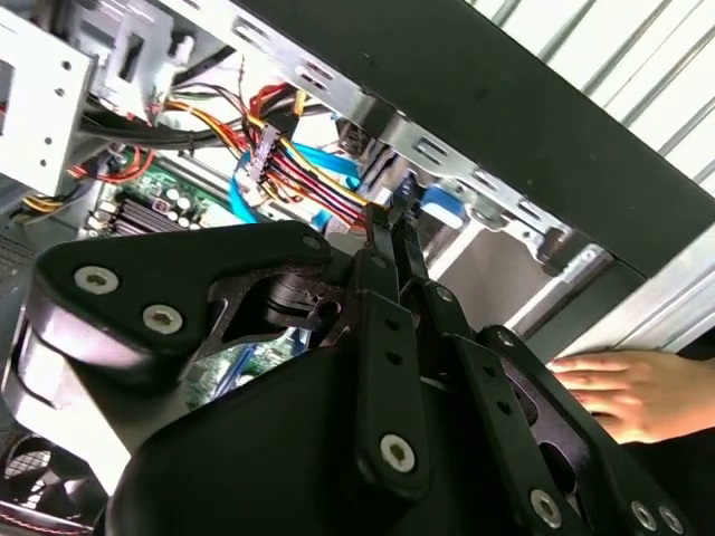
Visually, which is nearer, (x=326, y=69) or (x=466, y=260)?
(x=326, y=69)

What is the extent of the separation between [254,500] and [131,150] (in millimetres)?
321

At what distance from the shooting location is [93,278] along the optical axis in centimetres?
7.0

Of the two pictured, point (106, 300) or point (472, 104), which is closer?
point (106, 300)

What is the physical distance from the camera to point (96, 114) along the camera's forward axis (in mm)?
215

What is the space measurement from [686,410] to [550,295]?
0.335 metres

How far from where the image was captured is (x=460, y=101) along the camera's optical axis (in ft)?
0.470

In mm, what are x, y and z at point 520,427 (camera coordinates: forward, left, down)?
(82, -31, 30)

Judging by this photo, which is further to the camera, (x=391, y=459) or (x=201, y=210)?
(x=201, y=210)

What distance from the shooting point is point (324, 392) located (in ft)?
0.257

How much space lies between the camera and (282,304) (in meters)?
0.109

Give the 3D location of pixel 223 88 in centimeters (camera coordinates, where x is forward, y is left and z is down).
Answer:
(28.4, 8.5, -11.4)

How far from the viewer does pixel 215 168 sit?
0.332m

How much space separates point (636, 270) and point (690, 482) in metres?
0.499

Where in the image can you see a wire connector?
(264, 150)

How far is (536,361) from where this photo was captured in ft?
0.383

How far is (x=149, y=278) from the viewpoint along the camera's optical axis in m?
0.076

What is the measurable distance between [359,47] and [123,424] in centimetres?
12.0
